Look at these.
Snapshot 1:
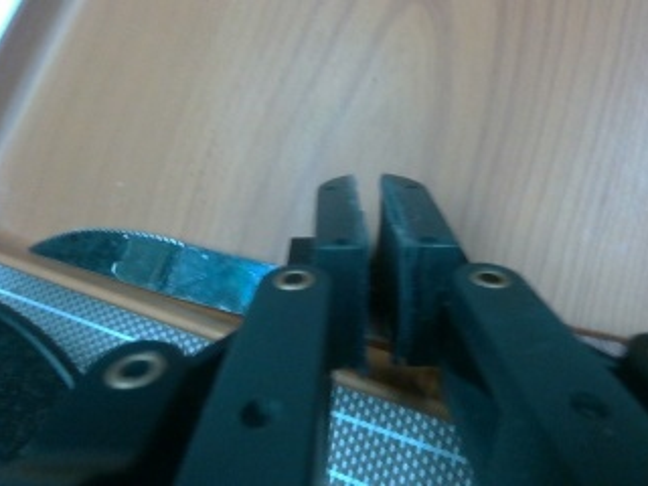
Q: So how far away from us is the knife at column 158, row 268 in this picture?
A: That's 122 mm.
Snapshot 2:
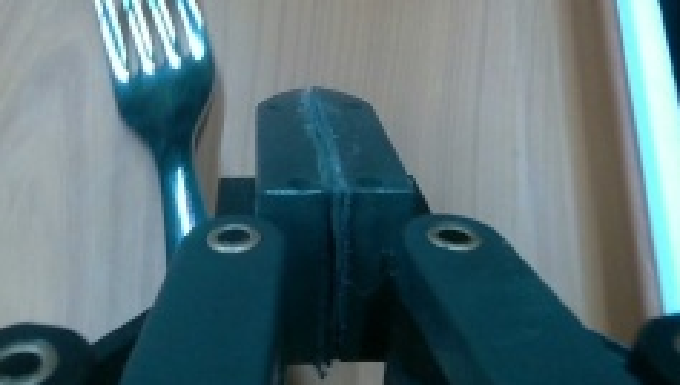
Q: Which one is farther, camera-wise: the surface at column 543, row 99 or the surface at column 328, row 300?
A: My answer is the surface at column 543, row 99.
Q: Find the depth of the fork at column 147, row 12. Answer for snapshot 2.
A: 147 mm, roughly.
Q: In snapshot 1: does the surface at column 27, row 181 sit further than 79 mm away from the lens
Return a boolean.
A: True
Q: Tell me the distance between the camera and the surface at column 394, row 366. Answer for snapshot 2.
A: Roughly 87 mm from the viewpoint.
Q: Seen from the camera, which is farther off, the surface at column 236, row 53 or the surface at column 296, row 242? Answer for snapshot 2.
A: The surface at column 236, row 53 is further.
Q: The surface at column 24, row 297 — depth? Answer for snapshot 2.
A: Its depth is about 123 mm.
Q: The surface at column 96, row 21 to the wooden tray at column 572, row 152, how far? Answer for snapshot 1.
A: It's about 168 mm.
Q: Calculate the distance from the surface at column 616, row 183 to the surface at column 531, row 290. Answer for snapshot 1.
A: It's about 52 mm.
